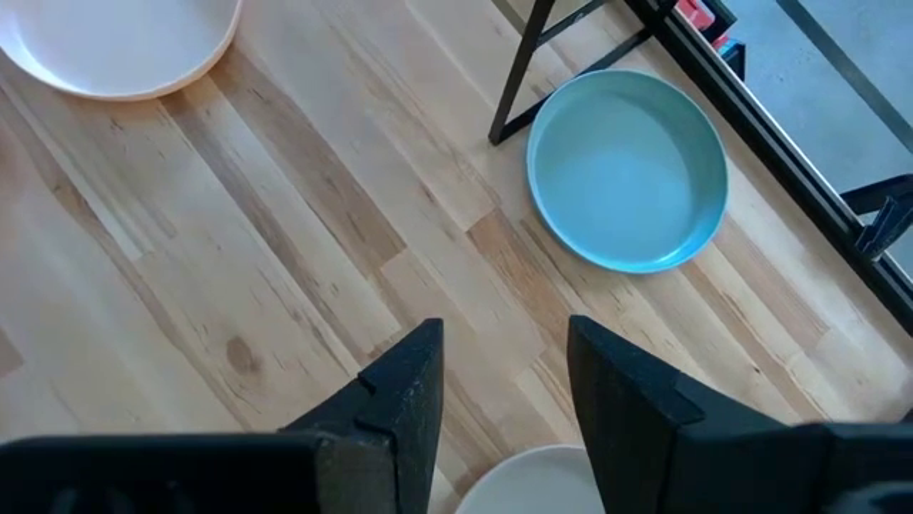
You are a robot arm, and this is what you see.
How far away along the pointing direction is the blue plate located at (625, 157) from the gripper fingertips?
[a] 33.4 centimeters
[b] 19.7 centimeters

a

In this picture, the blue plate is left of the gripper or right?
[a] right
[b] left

a

